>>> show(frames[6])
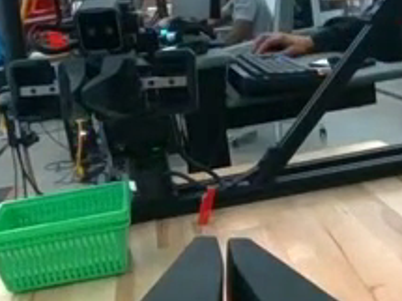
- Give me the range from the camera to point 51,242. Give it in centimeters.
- It's 55.8 cm away.
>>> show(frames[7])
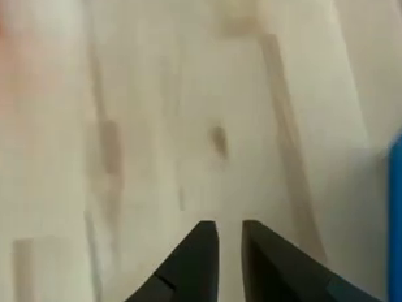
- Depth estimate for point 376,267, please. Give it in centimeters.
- About 23.9 cm from the camera.
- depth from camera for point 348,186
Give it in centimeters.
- Roughly 25.3 cm from the viewpoint.
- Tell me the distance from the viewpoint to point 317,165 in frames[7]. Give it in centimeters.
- The camera is 25.7 cm from point 317,165 in frames[7].
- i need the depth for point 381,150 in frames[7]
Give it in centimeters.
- Close to 26.1 cm.
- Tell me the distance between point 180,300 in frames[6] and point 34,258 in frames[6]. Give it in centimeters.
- Looks like 51.0 cm.
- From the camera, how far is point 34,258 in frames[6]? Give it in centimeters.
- 55.8 cm or so.
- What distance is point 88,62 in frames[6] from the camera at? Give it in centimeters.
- Depth: 58.4 cm.
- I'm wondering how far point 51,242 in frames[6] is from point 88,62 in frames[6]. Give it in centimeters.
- Somewhere around 17.5 cm.
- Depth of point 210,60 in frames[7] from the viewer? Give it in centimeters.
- I'd estimate 27.8 cm.
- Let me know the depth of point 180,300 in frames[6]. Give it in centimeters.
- 7.9 cm from the camera.
